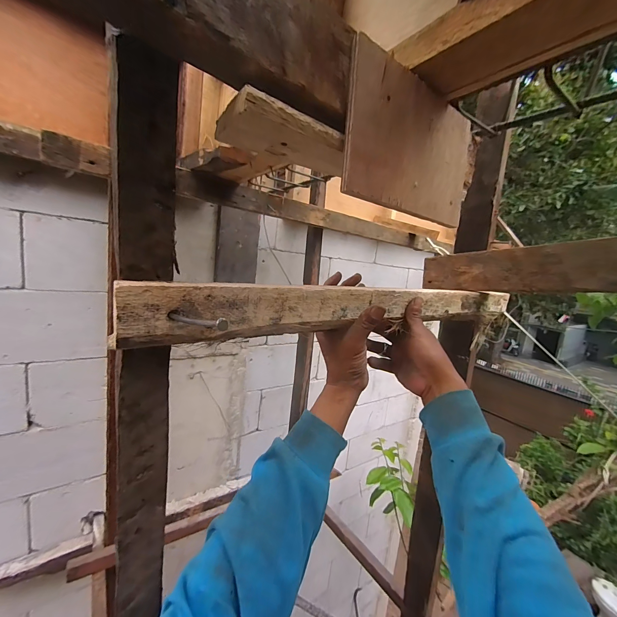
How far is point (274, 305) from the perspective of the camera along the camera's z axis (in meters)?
0.28

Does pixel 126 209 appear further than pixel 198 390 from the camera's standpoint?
No

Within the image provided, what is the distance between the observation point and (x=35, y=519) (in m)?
0.83

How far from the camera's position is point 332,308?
0.33 metres

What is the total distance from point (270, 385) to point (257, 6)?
3.992 feet

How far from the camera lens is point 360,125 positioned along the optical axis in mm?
259

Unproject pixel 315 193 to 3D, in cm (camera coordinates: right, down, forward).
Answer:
(2.6, -41.1, 104.5)

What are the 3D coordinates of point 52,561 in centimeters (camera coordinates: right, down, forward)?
(-73.6, 72.8, 83.9)

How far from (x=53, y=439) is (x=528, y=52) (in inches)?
49.48

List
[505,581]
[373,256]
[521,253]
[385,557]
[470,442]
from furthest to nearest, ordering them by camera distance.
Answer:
1. [385,557]
2. [373,256]
3. [521,253]
4. [470,442]
5. [505,581]

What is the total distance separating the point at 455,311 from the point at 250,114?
43.2 centimetres

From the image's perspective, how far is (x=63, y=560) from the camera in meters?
0.85

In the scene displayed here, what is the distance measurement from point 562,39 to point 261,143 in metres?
0.27

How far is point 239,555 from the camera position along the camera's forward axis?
27.0 centimetres

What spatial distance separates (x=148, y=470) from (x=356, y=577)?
2.27 meters

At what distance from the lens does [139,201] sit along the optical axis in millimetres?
228

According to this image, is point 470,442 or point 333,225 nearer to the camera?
point 470,442

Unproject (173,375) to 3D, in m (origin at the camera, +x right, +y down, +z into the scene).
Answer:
(-0.469, 0.233, 1.013)

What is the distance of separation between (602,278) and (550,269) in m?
0.06

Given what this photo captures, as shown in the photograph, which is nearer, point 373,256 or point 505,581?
point 505,581

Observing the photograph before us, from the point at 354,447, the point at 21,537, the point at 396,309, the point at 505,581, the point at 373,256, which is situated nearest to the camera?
the point at 505,581

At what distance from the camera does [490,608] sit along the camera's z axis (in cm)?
23.7

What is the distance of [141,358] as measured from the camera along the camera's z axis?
0.820ft
